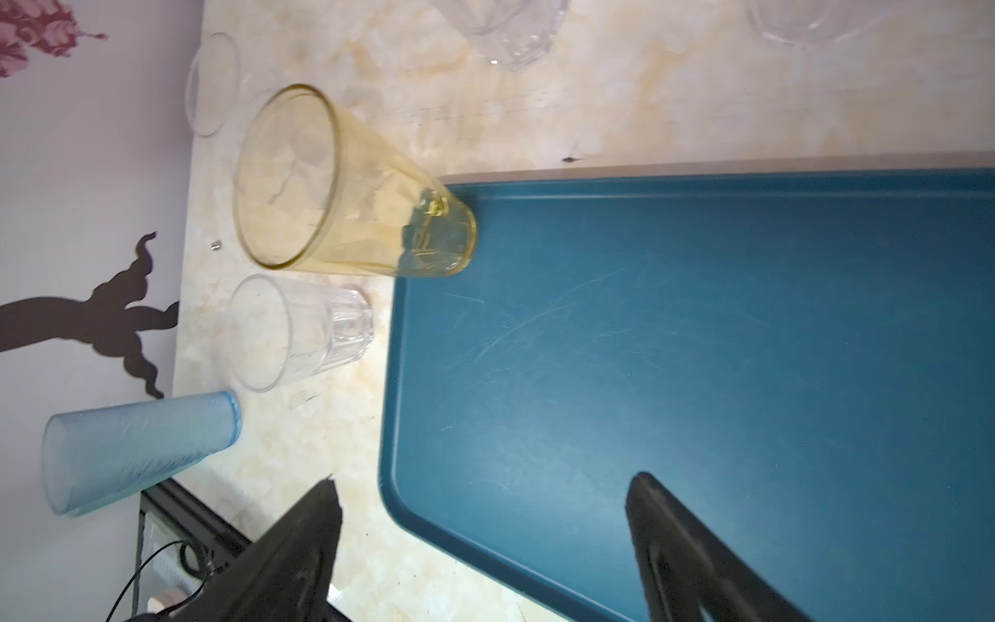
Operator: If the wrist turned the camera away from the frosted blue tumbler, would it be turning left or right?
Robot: right
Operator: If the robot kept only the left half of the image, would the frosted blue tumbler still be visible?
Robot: yes
